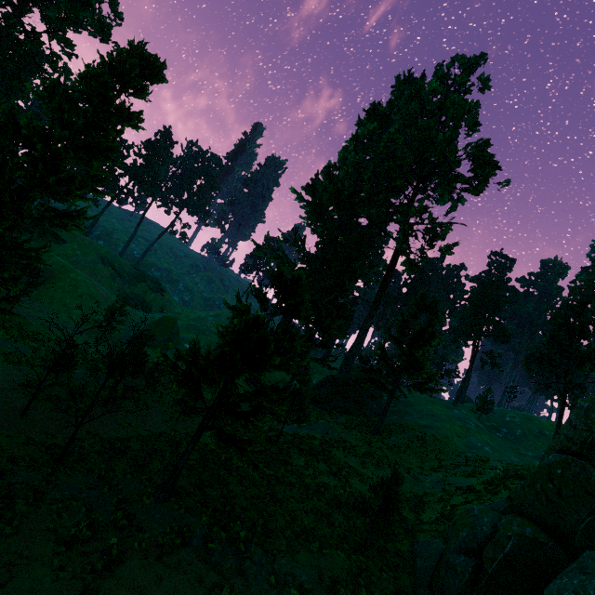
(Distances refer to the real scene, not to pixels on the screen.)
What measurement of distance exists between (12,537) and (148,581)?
4.67 m

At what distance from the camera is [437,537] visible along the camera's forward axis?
598 inches

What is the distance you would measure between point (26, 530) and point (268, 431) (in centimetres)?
1910

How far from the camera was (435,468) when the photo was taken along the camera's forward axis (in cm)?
2712

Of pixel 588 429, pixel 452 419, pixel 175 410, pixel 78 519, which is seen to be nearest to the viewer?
pixel 78 519

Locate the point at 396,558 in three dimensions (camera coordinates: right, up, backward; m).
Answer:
(4.45, -11.73, -13.38)

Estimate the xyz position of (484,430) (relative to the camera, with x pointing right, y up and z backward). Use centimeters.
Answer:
(2501, -1781, -3972)

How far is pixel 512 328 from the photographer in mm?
73312

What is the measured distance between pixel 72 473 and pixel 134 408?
11.6 metres

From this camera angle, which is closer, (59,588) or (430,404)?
(59,588)

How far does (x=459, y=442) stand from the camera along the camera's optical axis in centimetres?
3397

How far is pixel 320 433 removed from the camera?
2794cm

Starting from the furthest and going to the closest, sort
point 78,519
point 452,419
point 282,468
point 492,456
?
1. point 452,419
2. point 492,456
3. point 282,468
4. point 78,519

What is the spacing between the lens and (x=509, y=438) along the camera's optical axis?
47875 millimetres

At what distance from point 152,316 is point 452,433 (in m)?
48.4

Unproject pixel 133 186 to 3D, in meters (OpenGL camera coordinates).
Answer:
(-34.21, 23.16, -62.03)

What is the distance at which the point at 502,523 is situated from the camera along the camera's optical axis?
11383 millimetres

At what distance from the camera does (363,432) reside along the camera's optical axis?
30016 millimetres

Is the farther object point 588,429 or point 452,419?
point 452,419

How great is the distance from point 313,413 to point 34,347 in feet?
94.0

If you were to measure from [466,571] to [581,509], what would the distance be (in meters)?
4.86

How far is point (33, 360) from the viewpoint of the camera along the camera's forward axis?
997 inches

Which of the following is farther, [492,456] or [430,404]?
[430,404]
